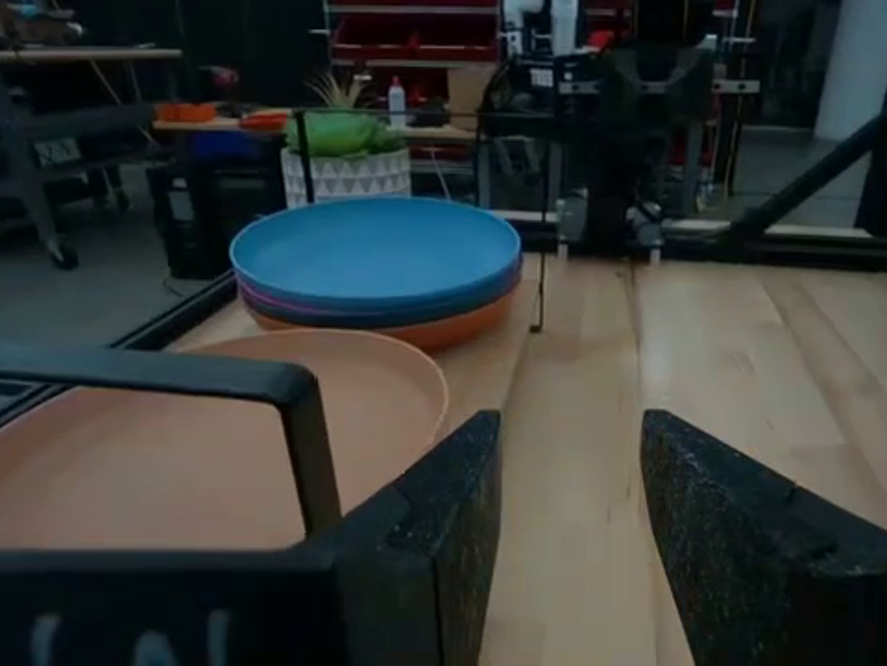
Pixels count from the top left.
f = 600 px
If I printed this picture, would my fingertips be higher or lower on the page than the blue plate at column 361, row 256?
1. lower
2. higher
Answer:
1
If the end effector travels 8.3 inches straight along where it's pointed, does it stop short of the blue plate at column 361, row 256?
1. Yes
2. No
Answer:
1
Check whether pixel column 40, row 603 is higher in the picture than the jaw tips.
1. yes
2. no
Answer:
2
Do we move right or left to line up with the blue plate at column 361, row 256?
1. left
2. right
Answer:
1
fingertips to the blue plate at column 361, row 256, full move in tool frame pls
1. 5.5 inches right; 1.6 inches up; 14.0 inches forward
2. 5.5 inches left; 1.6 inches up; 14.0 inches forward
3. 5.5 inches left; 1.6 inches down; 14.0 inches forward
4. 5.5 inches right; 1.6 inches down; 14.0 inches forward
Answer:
3
